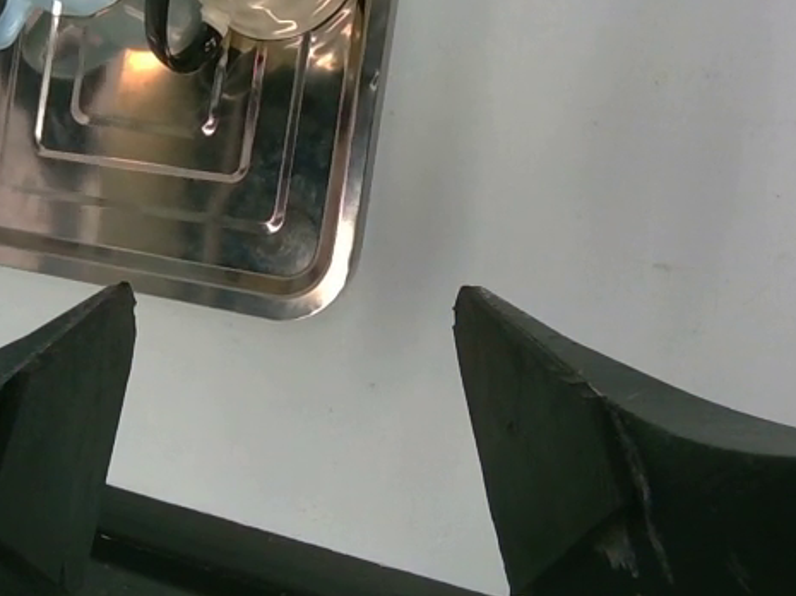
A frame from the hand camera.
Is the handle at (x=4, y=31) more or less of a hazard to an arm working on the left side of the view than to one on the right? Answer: More
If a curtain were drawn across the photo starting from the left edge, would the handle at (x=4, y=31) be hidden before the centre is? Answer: Yes
